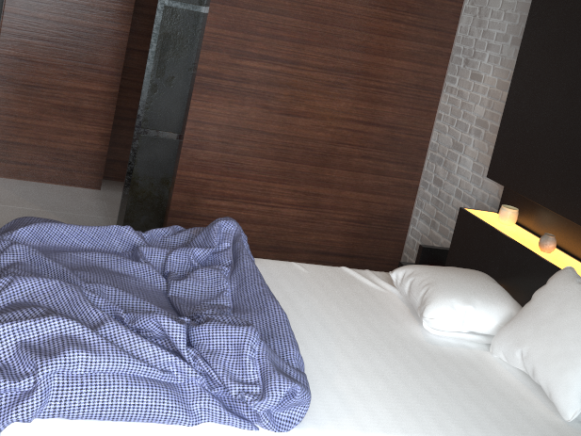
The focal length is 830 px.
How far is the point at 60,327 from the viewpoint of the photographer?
228cm

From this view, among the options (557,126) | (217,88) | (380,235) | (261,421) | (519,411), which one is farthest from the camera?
(380,235)

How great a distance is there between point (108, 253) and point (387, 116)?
7.71ft

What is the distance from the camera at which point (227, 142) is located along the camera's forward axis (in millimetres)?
4725

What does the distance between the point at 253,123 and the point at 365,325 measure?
1.76m

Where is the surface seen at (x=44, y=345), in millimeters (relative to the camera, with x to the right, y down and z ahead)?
(-657, 338, 2243)

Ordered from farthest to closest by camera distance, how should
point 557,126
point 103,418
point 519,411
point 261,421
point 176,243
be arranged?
point 557,126 > point 176,243 > point 519,411 > point 261,421 > point 103,418

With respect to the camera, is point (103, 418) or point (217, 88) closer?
point (103, 418)

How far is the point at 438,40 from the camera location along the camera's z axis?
492 cm

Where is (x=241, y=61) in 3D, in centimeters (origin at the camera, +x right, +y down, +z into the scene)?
(-27, -87, 459)

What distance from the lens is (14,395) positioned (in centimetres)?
216

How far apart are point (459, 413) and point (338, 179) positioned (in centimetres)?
238

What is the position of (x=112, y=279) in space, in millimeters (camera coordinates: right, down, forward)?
(-629, 215, 2953)

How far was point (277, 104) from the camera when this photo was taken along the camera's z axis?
4.74 metres

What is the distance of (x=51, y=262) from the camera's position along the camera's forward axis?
2832mm

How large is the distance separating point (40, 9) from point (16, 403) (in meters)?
3.80

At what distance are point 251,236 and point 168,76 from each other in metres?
1.07

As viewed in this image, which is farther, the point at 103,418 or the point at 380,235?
the point at 380,235

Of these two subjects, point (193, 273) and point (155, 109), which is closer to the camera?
point (193, 273)

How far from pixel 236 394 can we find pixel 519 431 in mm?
983

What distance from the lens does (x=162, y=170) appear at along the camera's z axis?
4.76 meters

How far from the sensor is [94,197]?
18.5 ft

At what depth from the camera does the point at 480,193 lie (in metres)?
4.57
